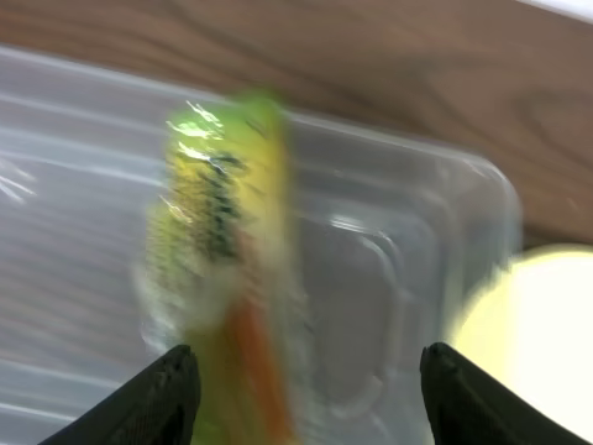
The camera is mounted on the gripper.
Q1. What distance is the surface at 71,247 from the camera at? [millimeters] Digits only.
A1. 234

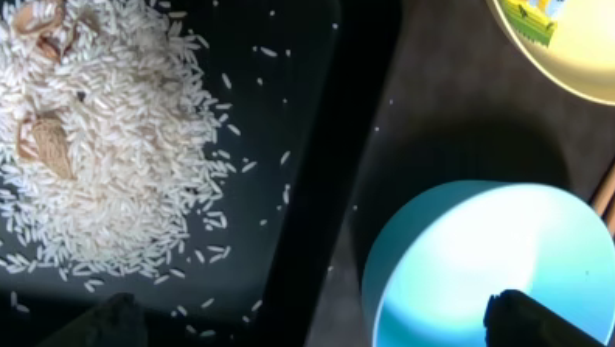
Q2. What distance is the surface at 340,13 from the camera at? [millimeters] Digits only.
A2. 211

